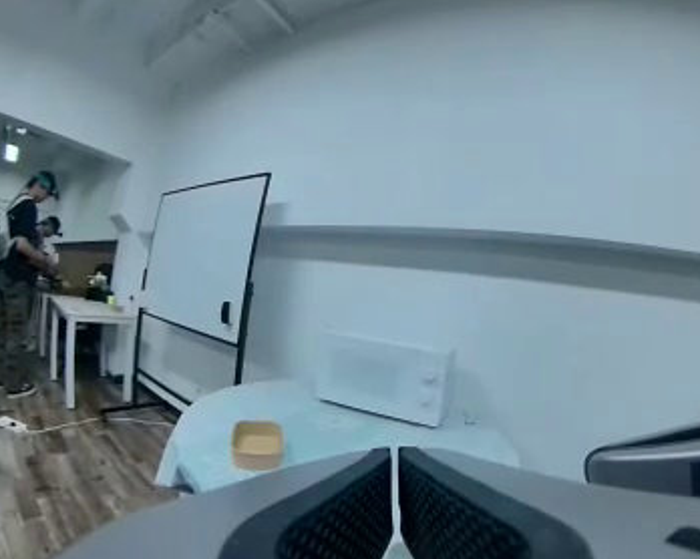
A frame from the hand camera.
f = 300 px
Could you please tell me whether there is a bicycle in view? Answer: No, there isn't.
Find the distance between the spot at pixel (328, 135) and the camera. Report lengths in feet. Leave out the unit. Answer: 5.2
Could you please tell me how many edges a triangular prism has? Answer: A triangular prism has nine edges.
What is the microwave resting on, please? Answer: A table.
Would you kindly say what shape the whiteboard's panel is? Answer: Rectangular.
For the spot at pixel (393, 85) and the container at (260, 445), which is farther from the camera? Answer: spot at pixel (393, 85)
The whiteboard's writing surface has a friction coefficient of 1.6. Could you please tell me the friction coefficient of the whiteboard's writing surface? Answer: The friction coefficient of the whiteboard's writing surface is 1.6.
